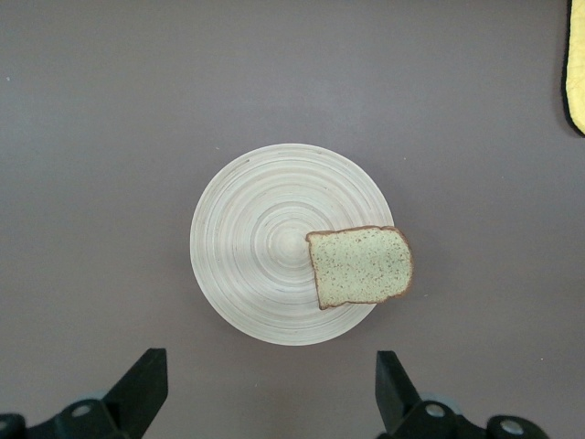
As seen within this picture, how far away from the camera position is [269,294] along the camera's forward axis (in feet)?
1.810

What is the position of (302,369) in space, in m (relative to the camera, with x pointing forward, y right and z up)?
(0.579, 0.011, -0.239)

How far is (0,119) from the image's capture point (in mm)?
544

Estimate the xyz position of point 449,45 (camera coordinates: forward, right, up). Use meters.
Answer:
(0.496, 0.217, 0.252)

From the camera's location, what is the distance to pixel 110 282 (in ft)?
1.882

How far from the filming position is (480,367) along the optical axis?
1.829 ft

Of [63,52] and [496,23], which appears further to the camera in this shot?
[63,52]

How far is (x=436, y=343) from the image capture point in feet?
1.830

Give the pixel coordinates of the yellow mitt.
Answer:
[576,83]

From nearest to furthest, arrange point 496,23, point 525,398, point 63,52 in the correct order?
point 496,23 → point 63,52 → point 525,398

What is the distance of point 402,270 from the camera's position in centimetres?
48.7

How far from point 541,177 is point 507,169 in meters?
0.050

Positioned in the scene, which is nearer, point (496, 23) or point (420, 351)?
point (496, 23)

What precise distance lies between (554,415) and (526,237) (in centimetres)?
29.6

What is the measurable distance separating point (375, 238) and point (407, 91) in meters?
0.217

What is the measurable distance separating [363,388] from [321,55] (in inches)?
20.53

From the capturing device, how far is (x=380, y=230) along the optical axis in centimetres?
49.1

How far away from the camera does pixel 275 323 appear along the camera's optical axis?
549mm
